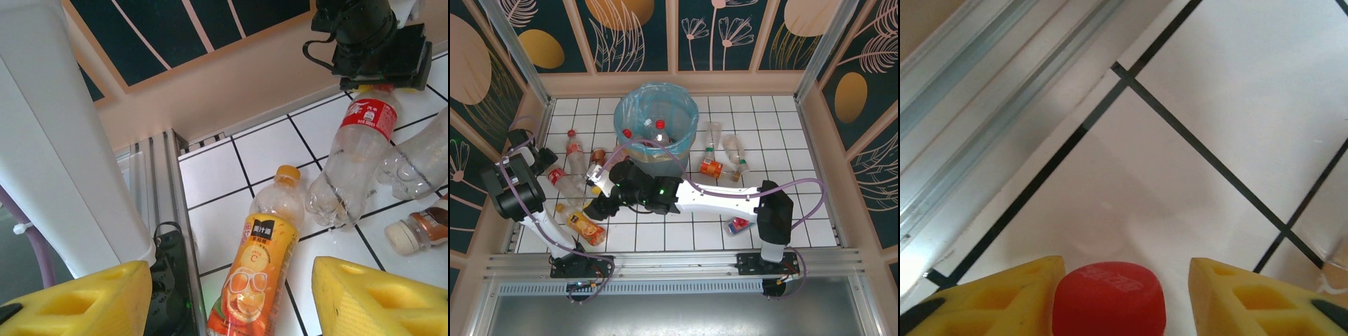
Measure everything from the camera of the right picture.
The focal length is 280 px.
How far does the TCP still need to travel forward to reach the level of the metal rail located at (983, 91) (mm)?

32 mm

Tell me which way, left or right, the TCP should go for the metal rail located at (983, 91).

left

